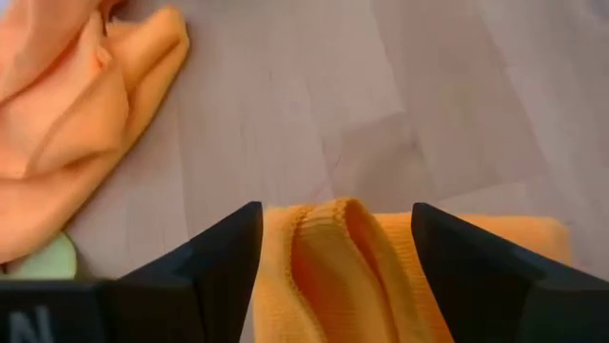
**Question:** Align with the orange towel at <89, 67>: left or right?
**Answer:** Going by the photo, left.

**Question:** Based on the hand-eye camera, up or down to aim at the orange towel at <89, 67>?
**Answer:** Move the hand up.

**Question:** Quick check: fingertips to the orange towel at <89, 67>, along the approach axis, how far?
**Answer:** 118 mm along the approach axis.

